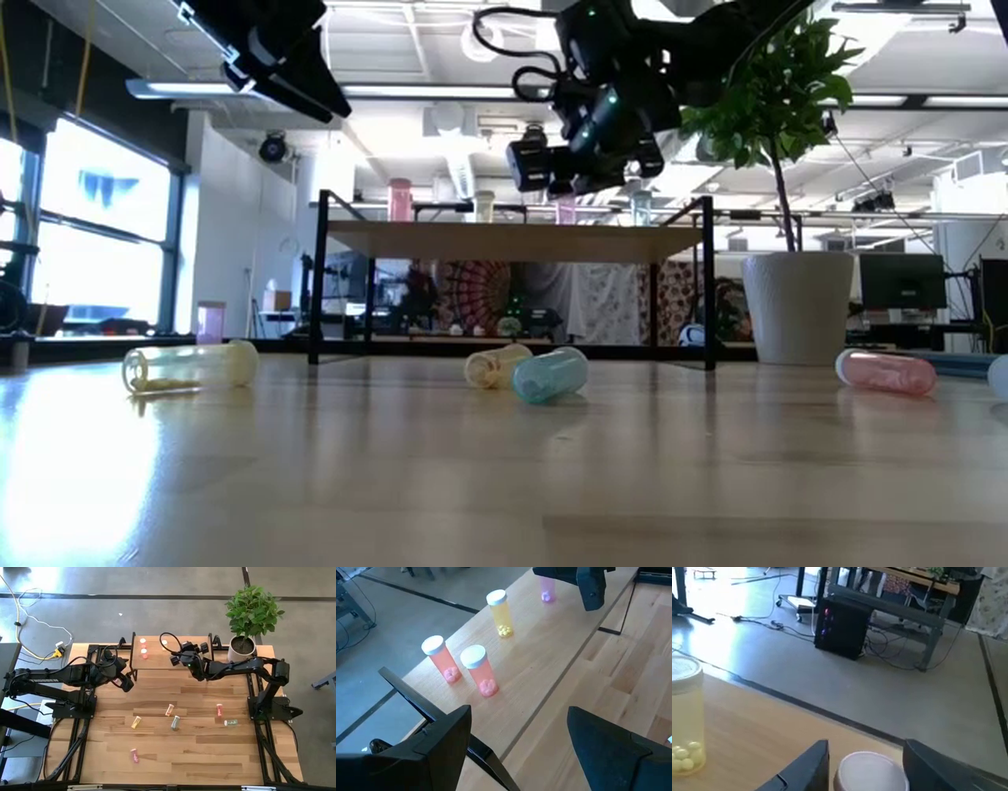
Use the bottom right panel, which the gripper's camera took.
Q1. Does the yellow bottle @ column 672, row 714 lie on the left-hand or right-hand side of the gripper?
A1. Left.

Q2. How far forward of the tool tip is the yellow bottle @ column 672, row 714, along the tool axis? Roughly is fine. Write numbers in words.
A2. Two centimetres.

